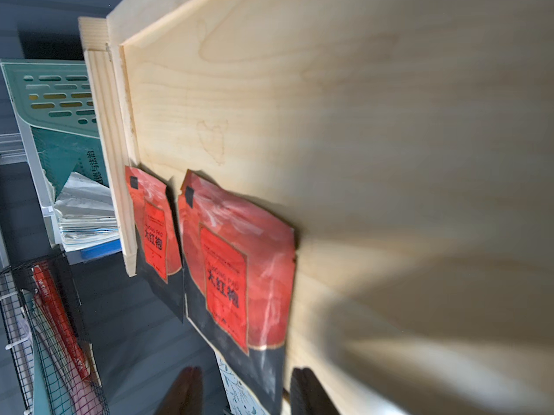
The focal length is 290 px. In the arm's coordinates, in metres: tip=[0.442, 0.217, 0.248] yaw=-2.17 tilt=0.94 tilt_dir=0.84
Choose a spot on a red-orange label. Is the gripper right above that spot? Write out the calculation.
Red-orange label: pixel (225, 261)
Going straight down, the gripper lands at: (298, 351)
Gap right in the picture ≈ -0.039 m
Gap up in the picture ≈ 0.020 m
Picture right, in the arm's axes = (cos(yaw), sin(yaw)) = (cos(-2.17), sin(-2.17)) = (-0.564, -0.826)
Picture up, in the arm's axes = (-sin(yaw), cos(yaw)) = (0.826, -0.564)
Move = gap right * picture right + gap up * picture up = -0.039 * (-0.564, -0.826) + 0.020 * (0.826, -0.564) = (0.039, 0.021) m
Goal = tip + move = (0.442, 0.217) + (0.039, 0.021) = (0.481, 0.238) m
Distance to move = sqrt(0.039^2 + 0.021^2) = 0.044 m
Lined up (within 0.02 m)? 0.044 >= 0.02, so no
